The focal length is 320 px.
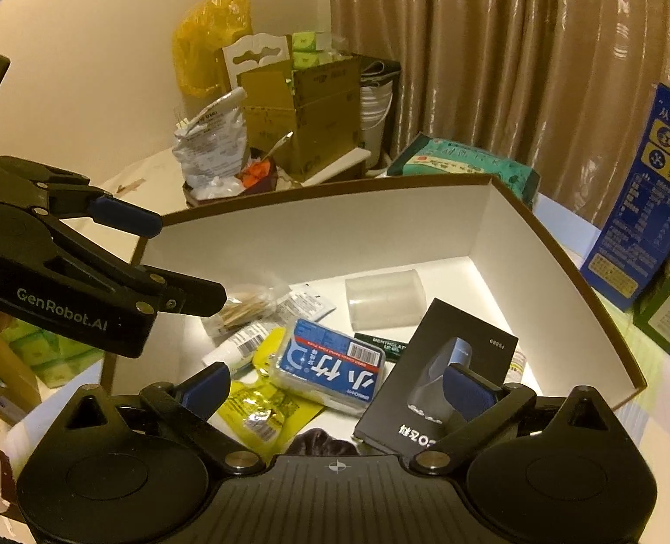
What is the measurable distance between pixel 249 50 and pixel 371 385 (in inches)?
54.41

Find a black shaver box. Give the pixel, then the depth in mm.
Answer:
[423,371], 221 mm

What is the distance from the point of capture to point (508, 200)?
287 millimetres

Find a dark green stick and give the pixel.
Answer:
(381, 346)

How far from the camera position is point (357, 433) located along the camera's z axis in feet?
0.644

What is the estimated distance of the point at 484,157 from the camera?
0.474m

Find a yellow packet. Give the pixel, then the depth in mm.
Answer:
[259, 404], 254 mm

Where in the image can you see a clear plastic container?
(384, 297)

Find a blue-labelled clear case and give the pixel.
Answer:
(333, 365)

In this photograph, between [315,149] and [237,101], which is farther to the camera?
[315,149]

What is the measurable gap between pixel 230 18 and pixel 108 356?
1452 mm

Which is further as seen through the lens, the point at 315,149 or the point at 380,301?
the point at 315,149

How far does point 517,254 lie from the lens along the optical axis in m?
0.288

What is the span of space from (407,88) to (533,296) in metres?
1.405

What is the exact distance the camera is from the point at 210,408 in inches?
3.90

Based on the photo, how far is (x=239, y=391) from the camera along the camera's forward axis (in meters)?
0.261

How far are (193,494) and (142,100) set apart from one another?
159.7cm

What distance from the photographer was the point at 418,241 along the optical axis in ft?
1.132

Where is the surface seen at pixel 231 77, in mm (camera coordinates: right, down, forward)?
(-406, -777, 1098)

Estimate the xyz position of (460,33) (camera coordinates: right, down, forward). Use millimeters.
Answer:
(538, -1025, 1058)

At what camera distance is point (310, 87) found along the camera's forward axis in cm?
97.1

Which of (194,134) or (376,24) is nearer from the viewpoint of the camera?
(194,134)

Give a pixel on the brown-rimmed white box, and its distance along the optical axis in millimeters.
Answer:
(320, 230), 318 millimeters
